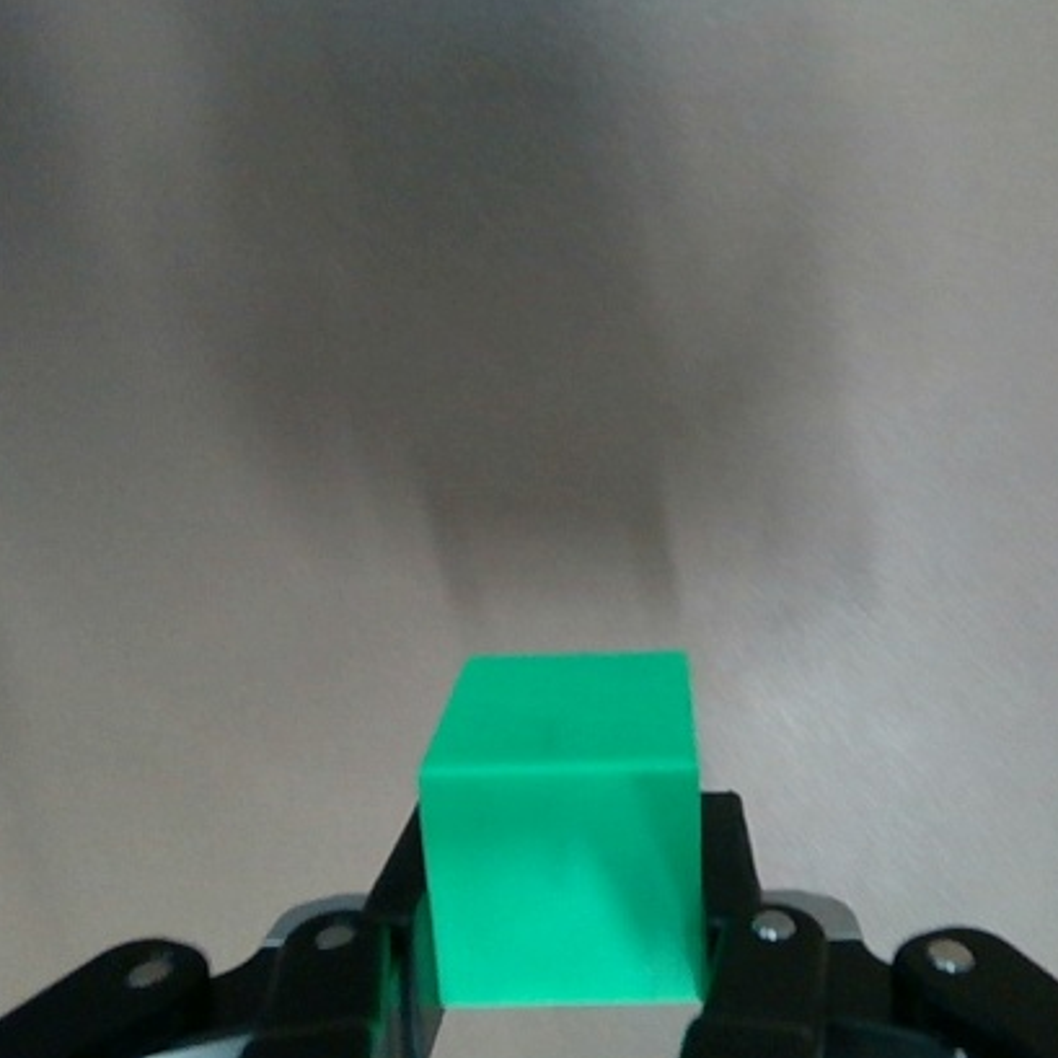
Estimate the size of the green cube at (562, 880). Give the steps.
Real size ~ 5.0 cm
Opposite edges: (555, 656), (566, 1005)
Size in the image = sqrt((566 - 555)**2 + (1005 - 656)**2) = 349 px
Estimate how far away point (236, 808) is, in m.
0.23
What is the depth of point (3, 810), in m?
0.24
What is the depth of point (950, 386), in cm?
21.2
